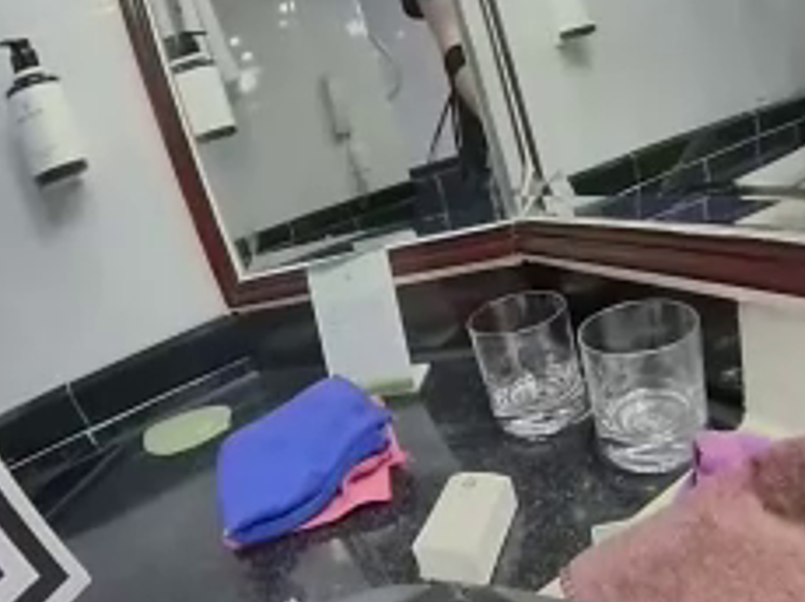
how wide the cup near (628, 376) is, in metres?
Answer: Probably around 0.072 m.
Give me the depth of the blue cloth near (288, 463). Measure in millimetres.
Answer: Depth: 408 mm.
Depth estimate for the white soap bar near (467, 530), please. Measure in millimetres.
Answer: Roughly 288 mm from the viewpoint.
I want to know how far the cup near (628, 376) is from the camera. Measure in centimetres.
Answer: The camera is 30.9 cm from the cup near (628, 376).
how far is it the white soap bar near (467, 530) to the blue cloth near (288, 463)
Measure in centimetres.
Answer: It comes to 18.9 cm.
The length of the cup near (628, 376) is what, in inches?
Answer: Probably 4.4 in.
